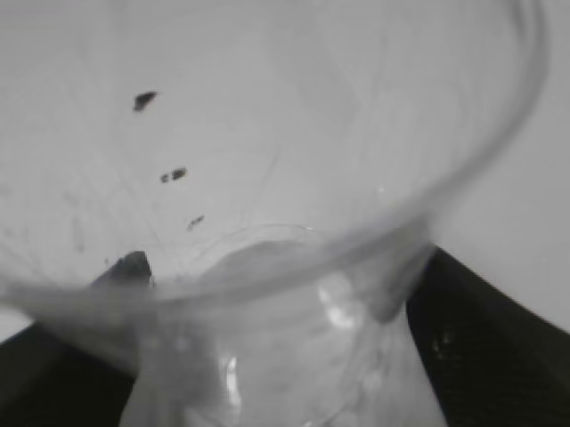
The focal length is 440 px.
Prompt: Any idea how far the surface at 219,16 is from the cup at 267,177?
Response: 104mm

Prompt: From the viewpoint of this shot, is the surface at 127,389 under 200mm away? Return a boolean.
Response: true

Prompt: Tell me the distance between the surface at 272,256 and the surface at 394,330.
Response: 40mm

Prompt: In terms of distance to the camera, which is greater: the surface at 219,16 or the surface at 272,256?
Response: the surface at 219,16

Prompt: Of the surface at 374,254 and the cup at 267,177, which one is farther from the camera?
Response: the cup at 267,177

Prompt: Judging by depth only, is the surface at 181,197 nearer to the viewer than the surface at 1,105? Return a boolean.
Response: true

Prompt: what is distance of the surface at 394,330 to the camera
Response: 115mm

